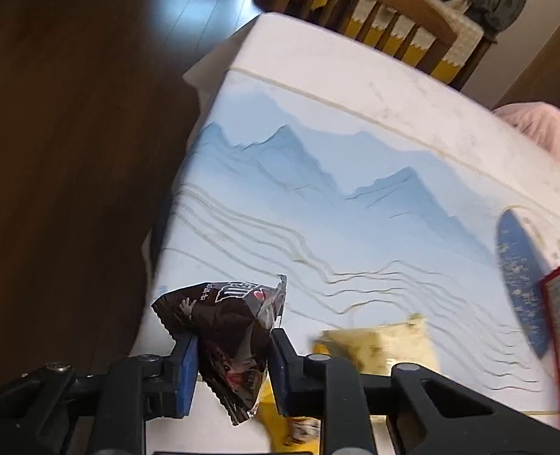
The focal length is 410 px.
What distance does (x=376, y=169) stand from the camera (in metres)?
0.377

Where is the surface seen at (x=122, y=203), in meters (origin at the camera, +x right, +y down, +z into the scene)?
(-0.450, -0.073, 1.119)

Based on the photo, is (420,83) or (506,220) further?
(420,83)

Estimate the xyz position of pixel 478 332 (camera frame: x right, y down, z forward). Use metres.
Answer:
(0.172, 0.087, 0.315)

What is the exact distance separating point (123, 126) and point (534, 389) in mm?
1331

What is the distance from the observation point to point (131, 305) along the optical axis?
3.177 ft

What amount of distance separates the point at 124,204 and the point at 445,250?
0.975 m

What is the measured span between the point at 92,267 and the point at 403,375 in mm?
1022

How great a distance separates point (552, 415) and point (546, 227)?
274 mm

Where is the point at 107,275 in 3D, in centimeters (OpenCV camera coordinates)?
(-44.1, 12.2, 98.3)

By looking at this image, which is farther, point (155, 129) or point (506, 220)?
point (155, 129)

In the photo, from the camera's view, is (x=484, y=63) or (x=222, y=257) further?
(x=484, y=63)

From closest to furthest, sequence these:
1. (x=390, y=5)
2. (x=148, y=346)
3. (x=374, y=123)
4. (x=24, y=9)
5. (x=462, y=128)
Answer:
(x=148, y=346) < (x=374, y=123) < (x=462, y=128) < (x=390, y=5) < (x=24, y=9)

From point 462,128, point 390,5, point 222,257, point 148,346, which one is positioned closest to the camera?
point 148,346

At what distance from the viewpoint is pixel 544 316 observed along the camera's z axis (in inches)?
14.66

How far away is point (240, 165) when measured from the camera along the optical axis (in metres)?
0.310

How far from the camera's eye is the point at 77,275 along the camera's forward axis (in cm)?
94.7

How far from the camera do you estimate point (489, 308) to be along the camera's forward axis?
338 mm

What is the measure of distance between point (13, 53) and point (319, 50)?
1439 mm

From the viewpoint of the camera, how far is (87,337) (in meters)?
0.875

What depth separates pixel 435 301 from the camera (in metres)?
0.313

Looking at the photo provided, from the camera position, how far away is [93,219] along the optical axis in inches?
41.47

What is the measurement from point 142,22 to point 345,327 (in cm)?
189.4
